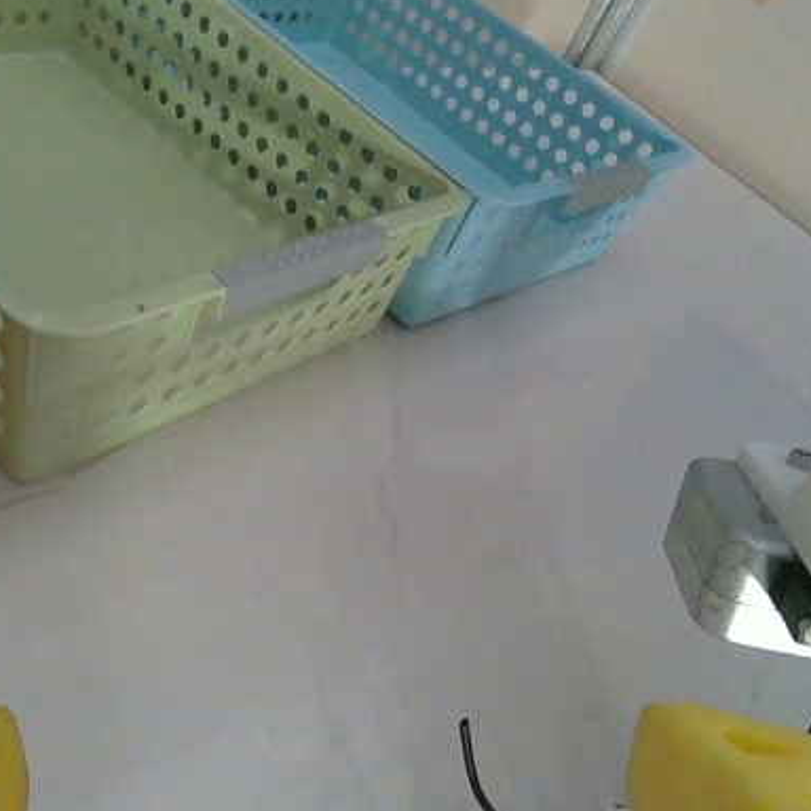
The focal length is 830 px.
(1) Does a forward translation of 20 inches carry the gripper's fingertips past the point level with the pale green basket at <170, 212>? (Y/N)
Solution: Y.
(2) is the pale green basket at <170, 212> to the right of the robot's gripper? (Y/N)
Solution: N.
